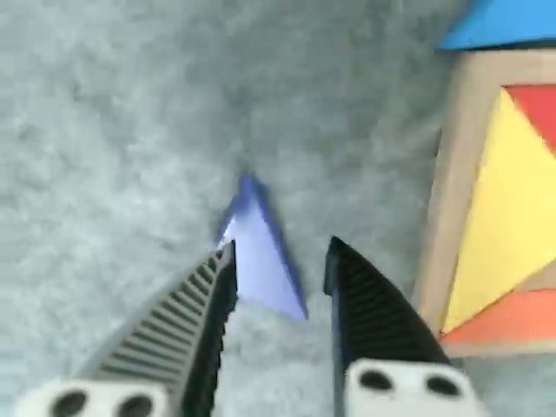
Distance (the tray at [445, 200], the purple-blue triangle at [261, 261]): 6.5 centimeters
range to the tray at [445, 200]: 13.1 centimeters
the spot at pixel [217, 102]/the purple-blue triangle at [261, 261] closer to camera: the spot at pixel [217, 102]
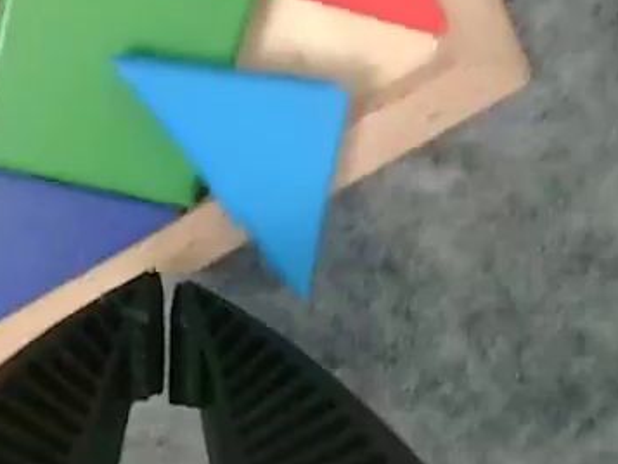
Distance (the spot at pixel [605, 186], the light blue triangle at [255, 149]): 7.0 centimeters
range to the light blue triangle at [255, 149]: 12.1 centimeters
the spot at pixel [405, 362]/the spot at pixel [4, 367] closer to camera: the spot at pixel [4, 367]
